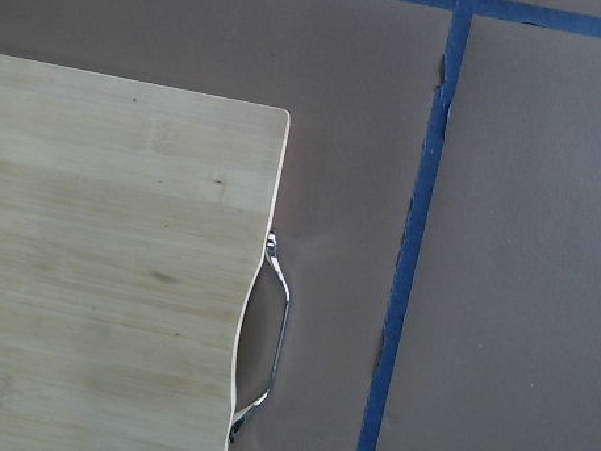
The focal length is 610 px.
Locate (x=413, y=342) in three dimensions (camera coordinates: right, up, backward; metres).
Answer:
(0.062, -0.064, -0.334)

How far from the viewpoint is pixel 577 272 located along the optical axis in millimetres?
329

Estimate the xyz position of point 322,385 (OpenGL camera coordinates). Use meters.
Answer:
(0.012, -0.089, -0.337)

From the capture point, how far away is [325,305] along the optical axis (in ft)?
1.096

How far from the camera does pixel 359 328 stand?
33.4 cm

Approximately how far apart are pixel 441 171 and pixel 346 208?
54 mm

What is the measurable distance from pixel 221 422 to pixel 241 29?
212 millimetres

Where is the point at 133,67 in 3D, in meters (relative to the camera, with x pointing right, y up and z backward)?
(-0.091, 0.086, -0.330)

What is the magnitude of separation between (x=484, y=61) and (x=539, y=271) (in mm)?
116

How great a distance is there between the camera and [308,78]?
1.073 ft

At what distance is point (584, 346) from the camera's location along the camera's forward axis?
13.03 inches

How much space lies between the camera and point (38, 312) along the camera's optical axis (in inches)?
12.73

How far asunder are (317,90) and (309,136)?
25mm

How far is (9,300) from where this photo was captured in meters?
0.324

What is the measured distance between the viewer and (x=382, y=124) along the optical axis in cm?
32.7

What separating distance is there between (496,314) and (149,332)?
187 millimetres

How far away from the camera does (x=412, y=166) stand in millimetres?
328

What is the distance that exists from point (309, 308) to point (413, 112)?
120mm
